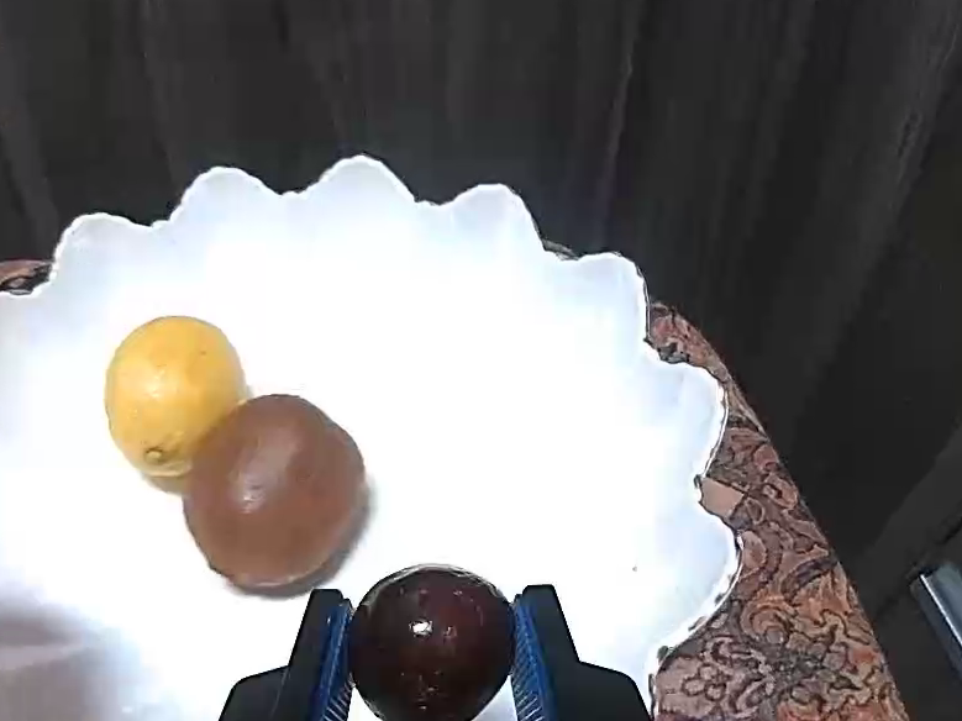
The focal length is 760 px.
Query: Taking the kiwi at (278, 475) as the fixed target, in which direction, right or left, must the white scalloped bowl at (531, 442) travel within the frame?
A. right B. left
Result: B
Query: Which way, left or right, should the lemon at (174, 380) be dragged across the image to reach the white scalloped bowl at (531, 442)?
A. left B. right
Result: B
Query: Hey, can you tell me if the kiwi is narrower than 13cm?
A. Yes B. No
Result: A
